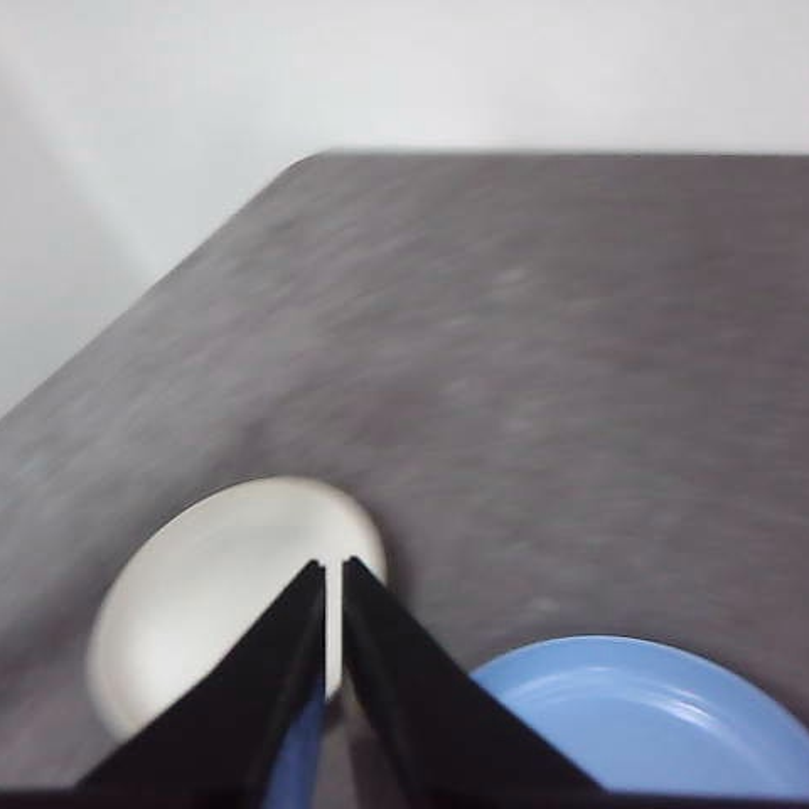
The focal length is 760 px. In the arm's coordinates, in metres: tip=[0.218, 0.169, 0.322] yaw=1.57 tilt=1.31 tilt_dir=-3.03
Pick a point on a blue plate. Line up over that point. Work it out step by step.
Blue plate: at (653, 717)
Spot straight below the gripper: below the image
Error right in the image ≈ 0.052 m
Error up in the image ≈ 0.120 m
Image right, in the arm's axes = (cos(yaw), sin(yaw)) = (cos(1.57), sin(1.57)) = (0.001, 1.000)
Image up, in the arm's axes = (-sin(yaw), cos(yaw)) = (-1.000, 0.001)
Move = error right × image right + error up × image up = 0.052 × (0.001, 1.000) + 0.120 × (-1.000, 0.001) = (-0.120, 0.052) m
Target = tip + move = (0.218, 0.169) + (-0.120, 0.052) = (0.098, 0.221) m
Length of the move = √((-0.120)² + 0.052²) = 0.131 m
Lined up already (within 0.02 m)? 0.131 ≥ 0.02, so no
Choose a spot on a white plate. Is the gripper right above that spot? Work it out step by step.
White plate: at (218, 605)
Spot straight below the gripper: below the image
Error right in the image ≈ -0.193 m
Error up in the image ≈ 0.247 m
Image right, in the arm's axes = (cos(yaw), sin(yaw)) = (cos(1.57), sin(1.57)) = (0.001, 1.000)
Image up, in the arm's axes = (-sin(yaw), cos(yaw)) = (-1.000, 0.001)
Move = error right × image right + error up × image up = -0.193 × (0.001, 1.000) + 0.247 × (-1.000, 0.001) = (-0.247, -0.193) m
Target = tip + move = (0.218, 0.169) + (-0.247, -0.193) = (-0.029, -0.024) m
Length of the move = √((-0.247)² + (-0.193)²) = 0.313 m
Lined up (within 0.02 m)? 0.313 ≥ 0.02, so no
